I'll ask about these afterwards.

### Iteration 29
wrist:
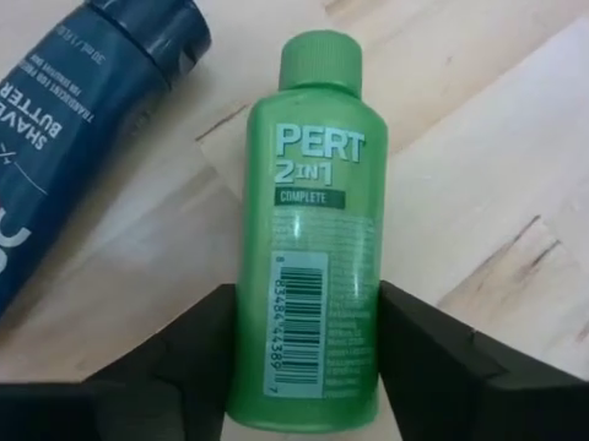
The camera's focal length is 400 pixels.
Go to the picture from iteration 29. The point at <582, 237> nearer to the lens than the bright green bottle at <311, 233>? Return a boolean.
false
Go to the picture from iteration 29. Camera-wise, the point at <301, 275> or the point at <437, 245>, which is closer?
point at <301, 275>

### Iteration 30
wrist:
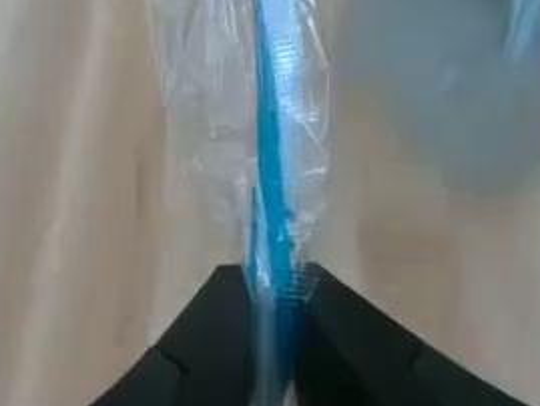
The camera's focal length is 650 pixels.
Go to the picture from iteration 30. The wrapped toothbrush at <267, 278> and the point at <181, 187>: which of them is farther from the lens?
point at <181, 187>

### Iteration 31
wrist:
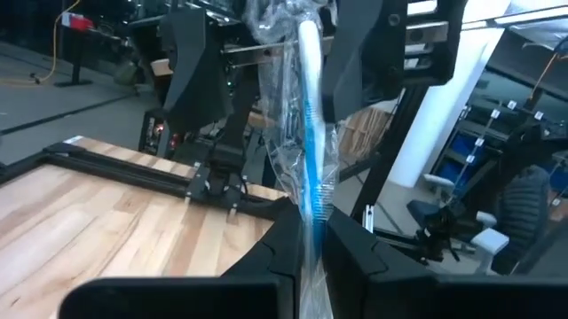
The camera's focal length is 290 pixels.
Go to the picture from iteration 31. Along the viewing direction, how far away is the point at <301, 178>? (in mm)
101
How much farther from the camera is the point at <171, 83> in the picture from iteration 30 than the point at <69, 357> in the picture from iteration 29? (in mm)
208
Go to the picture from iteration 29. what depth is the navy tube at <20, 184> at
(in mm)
82
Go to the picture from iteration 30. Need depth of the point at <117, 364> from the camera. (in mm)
228
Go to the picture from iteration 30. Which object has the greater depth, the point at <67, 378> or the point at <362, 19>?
point at <362, 19>
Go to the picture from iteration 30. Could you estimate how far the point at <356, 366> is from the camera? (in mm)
72
